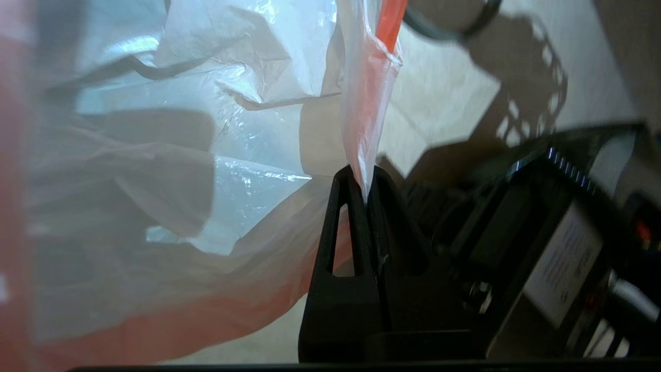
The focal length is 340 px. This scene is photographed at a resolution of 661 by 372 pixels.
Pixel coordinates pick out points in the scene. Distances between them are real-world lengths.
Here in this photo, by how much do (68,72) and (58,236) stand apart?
5.86 inches

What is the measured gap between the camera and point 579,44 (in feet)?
2.226

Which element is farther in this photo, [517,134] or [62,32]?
[517,134]

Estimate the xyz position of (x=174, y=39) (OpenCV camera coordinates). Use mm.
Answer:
(-148, -144, 318)

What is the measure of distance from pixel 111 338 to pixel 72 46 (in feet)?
0.920

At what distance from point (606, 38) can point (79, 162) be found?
97.3 centimetres

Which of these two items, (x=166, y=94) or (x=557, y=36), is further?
(x=557, y=36)

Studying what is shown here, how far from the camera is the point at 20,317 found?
12.08 inches

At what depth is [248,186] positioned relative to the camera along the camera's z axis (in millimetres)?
389

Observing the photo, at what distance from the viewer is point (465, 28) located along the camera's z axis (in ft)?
1.738

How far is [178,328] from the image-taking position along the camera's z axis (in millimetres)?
382

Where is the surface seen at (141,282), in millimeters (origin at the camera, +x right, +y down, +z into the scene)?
(-197, 97, 351)

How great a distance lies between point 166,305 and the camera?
368mm

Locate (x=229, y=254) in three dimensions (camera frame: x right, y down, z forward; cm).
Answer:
(-11.7, 7.6, 39.4)

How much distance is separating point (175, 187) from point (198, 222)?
4.6 cm

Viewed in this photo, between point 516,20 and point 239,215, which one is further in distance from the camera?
point 516,20

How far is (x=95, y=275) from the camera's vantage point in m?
0.328

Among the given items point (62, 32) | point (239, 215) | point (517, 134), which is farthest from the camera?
point (517, 134)

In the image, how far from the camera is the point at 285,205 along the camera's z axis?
416 millimetres

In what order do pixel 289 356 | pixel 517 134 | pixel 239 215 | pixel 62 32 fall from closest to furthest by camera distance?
pixel 62 32, pixel 239 215, pixel 289 356, pixel 517 134

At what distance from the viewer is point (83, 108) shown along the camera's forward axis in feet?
1.000

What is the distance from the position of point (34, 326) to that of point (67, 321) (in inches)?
0.92

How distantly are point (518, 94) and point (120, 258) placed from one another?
0.675 meters
